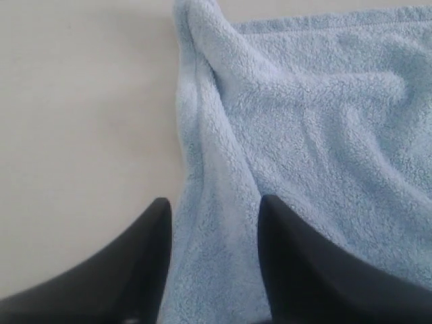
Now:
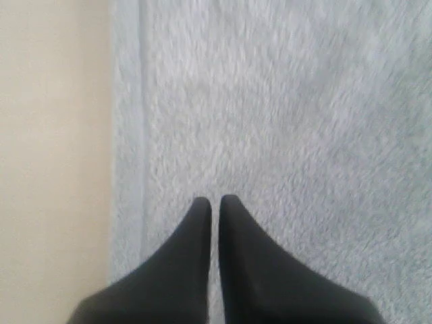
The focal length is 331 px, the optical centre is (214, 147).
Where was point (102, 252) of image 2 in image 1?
out of view
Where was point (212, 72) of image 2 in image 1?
hidden
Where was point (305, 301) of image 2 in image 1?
on the gripper
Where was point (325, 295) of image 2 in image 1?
on the gripper
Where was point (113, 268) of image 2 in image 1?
out of view
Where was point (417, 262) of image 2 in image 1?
out of view
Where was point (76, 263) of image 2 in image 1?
out of view
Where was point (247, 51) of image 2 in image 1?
hidden
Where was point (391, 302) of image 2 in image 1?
out of view
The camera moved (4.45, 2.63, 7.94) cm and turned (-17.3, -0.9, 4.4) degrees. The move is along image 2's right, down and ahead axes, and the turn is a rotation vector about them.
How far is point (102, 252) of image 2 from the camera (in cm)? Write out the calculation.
Same point in image 1: out of view, so can't triangulate
Depth ≈ 19.3 cm
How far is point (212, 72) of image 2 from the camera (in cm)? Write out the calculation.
Same point in image 1: hidden, so can't triangulate
Depth ≈ 18.8 cm
